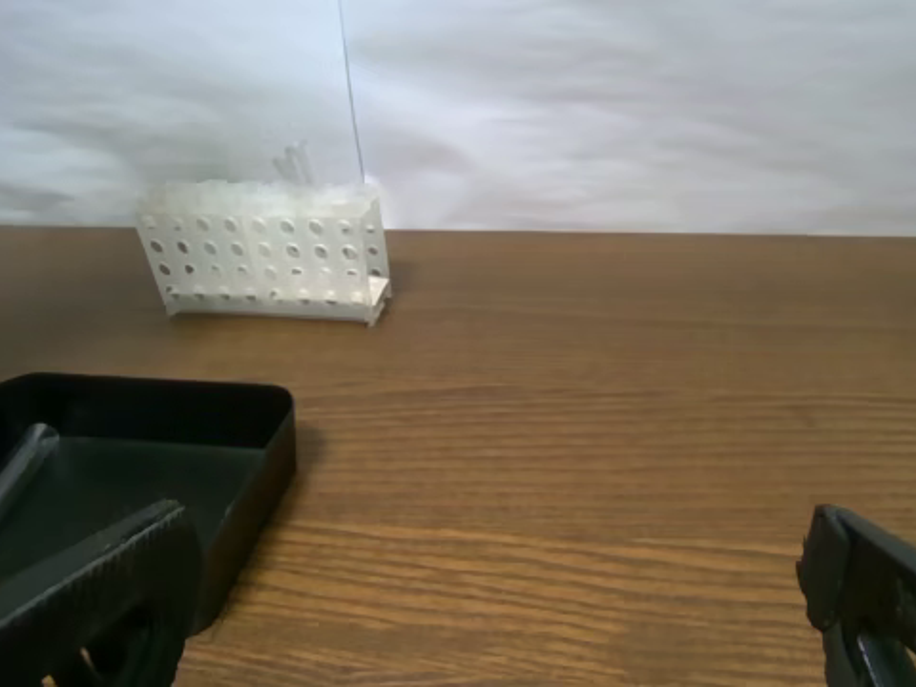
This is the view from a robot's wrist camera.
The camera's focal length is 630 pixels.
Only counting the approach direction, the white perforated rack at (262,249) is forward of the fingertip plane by three hundred sixty-five millimetres.
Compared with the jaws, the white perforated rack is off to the left.
